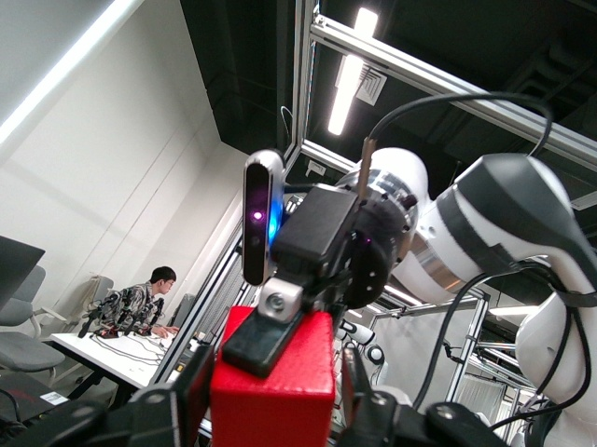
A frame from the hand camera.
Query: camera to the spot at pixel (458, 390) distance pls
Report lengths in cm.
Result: 190.8 cm
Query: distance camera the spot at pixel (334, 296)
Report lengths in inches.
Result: 7.4 in
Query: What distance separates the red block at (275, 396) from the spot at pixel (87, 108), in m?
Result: 3.373 m
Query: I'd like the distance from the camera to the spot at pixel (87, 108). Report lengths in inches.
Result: 112.5 in
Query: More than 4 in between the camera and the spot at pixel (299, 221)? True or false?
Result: true
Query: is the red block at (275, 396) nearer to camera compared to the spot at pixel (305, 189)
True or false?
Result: true
